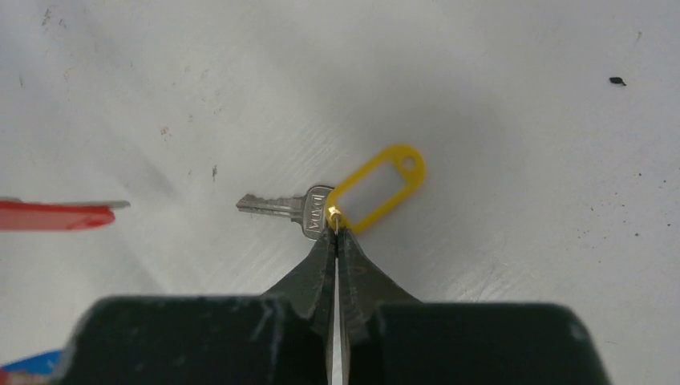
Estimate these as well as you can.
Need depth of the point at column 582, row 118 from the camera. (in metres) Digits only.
0.136

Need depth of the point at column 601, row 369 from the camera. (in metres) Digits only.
0.030

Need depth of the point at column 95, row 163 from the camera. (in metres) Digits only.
0.182

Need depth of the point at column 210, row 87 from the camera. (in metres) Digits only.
0.169

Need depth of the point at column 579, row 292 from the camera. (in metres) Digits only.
0.135

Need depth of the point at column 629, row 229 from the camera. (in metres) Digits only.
0.132

